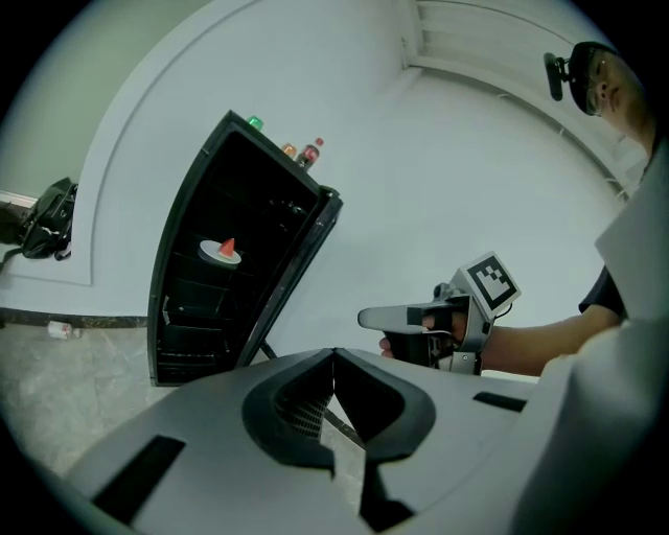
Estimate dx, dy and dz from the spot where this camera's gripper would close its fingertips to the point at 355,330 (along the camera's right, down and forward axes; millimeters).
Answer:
(108, 293, 732)

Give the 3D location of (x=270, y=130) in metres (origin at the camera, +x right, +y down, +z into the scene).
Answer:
(-0.274, -0.587, 0.511)

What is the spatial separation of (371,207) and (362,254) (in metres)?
0.27

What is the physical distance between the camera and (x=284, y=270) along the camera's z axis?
546 millimetres

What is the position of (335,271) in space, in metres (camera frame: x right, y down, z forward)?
(-0.001, 0.014, 0.898)

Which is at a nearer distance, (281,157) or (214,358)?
(281,157)

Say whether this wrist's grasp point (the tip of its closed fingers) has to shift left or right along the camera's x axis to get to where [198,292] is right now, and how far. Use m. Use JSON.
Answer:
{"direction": "left", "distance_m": 0.710}

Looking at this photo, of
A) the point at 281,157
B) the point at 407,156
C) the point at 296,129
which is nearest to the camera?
the point at 281,157

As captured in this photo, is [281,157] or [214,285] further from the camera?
[214,285]

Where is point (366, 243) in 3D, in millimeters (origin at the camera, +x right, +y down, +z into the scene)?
(168, -134, 836)

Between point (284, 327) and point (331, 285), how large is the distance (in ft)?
1.51

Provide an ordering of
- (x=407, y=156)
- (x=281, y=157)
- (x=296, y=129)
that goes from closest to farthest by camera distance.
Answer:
1. (x=281, y=157)
2. (x=296, y=129)
3. (x=407, y=156)

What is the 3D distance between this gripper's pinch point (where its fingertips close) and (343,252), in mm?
786

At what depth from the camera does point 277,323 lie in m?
1.04

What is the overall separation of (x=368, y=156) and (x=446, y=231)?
0.62 m

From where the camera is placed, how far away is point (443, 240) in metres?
0.69

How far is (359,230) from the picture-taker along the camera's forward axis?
85.2cm

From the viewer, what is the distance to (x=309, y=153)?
48.8 cm

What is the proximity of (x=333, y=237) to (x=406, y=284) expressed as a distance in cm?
47.2

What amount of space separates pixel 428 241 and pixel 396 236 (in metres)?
0.16

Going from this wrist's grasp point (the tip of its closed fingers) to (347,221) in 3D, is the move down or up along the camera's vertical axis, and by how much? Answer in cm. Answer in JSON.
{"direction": "up", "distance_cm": 32.6}

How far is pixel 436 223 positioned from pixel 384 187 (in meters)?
0.34

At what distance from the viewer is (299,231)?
0.54 m

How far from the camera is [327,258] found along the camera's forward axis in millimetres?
916

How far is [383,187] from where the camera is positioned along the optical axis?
0.80 m

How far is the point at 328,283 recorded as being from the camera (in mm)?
909

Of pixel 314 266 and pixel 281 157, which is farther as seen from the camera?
pixel 314 266
